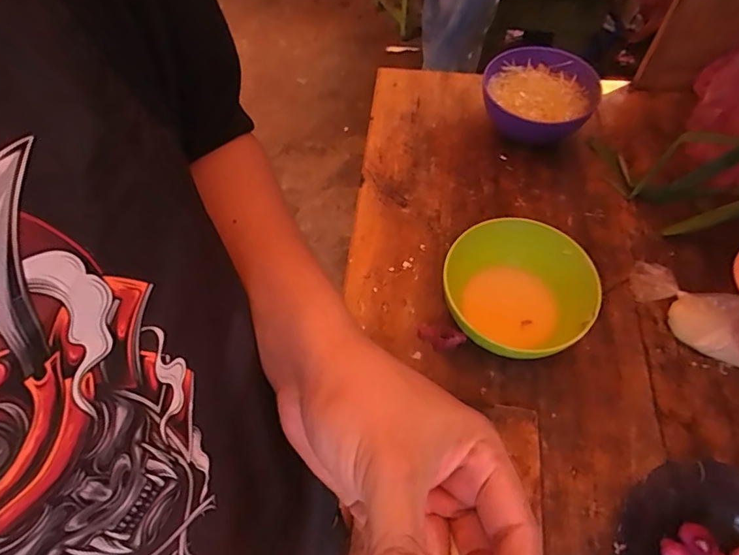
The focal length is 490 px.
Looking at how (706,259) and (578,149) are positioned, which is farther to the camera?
(578,149)

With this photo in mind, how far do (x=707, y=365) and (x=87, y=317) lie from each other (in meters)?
0.57

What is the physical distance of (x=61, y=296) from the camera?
157 mm

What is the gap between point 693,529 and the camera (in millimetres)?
412

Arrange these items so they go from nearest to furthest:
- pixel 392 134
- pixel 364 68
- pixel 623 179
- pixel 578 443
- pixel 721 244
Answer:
pixel 578 443, pixel 721 244, pixel 623 179, pixel 392 134, pixel 364 68

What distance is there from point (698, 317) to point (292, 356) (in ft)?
1.48

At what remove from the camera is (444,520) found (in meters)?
0.23

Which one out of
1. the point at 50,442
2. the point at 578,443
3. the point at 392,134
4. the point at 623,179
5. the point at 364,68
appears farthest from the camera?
the point at 364,68

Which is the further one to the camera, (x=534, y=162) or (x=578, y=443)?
(x=534, y=162)

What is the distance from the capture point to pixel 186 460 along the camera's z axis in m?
0.21

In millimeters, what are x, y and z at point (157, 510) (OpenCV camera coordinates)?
(-82, 91, 195)

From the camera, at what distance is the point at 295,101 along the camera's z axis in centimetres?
198.9

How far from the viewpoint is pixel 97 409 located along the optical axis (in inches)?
6.69

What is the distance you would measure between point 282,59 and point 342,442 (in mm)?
2083

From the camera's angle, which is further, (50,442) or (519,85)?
(519,85)

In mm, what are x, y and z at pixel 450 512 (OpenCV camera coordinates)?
(36, 106, 224)

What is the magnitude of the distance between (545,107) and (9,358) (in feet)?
2.12

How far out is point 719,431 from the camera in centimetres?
47.4

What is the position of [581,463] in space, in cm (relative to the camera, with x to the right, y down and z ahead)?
(20.4, 17.9, 47.4)

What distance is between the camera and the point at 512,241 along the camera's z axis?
0.53 m

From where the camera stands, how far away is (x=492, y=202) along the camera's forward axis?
63.2cm

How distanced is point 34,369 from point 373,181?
549mm
